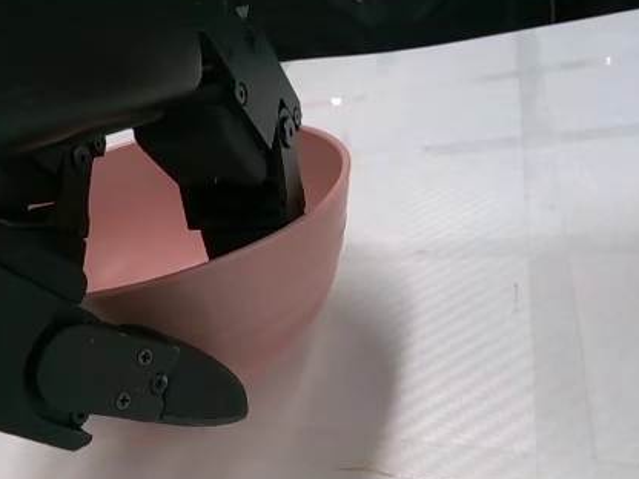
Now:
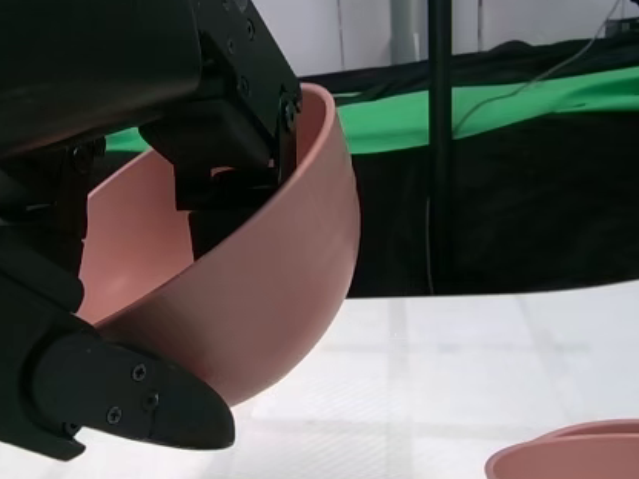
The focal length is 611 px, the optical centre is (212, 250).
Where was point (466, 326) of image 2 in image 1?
[613, 42]
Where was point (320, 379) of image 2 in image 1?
[435, 114]
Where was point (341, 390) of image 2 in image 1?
[461, 119]
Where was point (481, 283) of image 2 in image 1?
hidden
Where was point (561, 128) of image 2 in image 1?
out of view
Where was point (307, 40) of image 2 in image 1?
out of view
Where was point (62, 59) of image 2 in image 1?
on the gripper
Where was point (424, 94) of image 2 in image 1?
out of view
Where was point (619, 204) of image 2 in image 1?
out of view
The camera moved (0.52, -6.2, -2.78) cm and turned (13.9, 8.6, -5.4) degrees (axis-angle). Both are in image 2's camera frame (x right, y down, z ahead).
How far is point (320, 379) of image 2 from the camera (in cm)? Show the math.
In image 1: (435, 114)
Lens distortion: small
Corrected for the turn = (435, 114) rotated by (-13.9, -8.6, 5.4) degrees = (336, 283)
Parallax in y = 283 - 379 = -96 px
Pixels from centre = 283 - 250 = 33 px
Depth = (focal length · move down - pixels from centre · move ahead) / parallax = (611 · (-6.2) - 33 · (-2.78)) / (-96) = (-3788.2 - (-91.74)) / (-96) = -3696.46 / (-96) = 38.5 cm
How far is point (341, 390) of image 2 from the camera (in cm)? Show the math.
In image 1: (461, 119)
Lens distortion: small
Corrected for the turn = (461, 119) rotated by (-13.9, -8.6, 5.4) degrees = (360, 290)
Parallax in y = 290 - 390 = -100 px
Pixels from centre = 290 - 250 = 40 px
Depth = (focal length · move down - pixels from centre · move ahead) / parallax = (611 · (-6.2) - 40 · (-2.78)) / (-100) = (-3788.2 - (-111.2)) / (-100) = -3677 / (-100) = 36.8 cm
